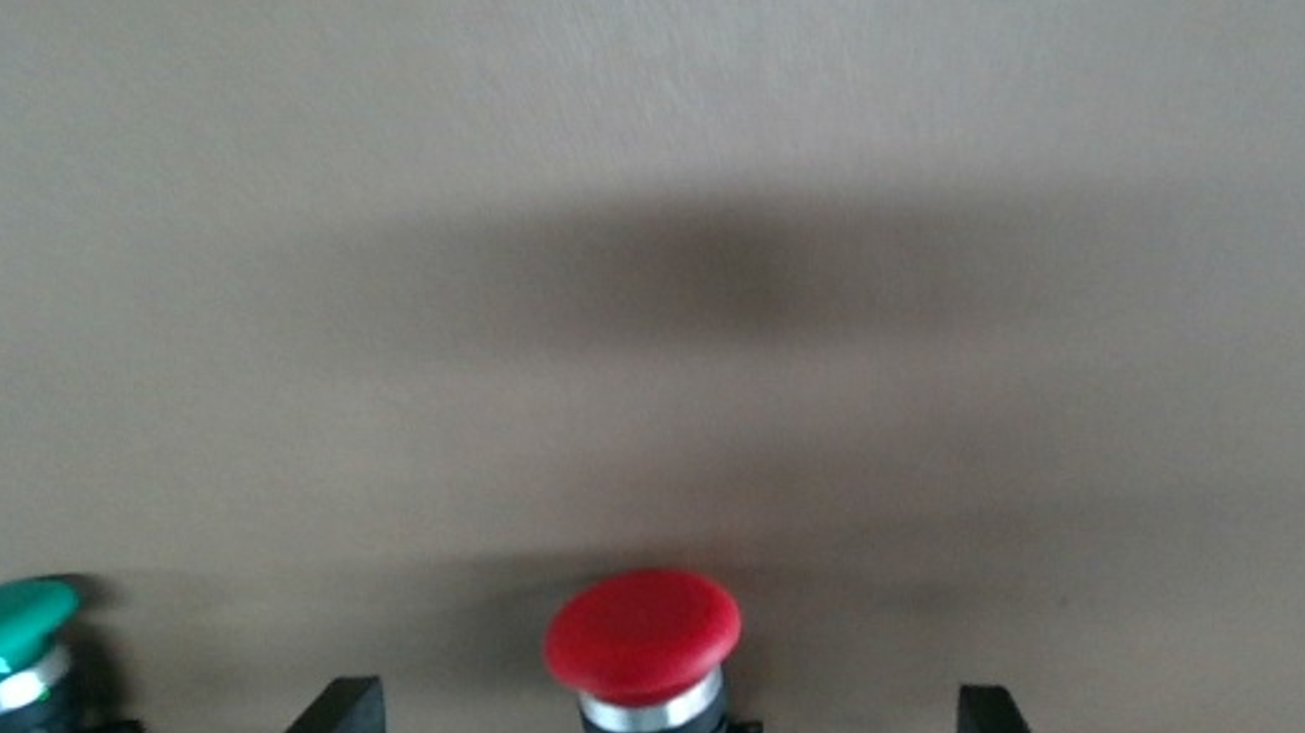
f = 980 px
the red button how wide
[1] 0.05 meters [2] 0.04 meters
[2]
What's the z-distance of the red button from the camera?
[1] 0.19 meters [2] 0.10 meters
[1]
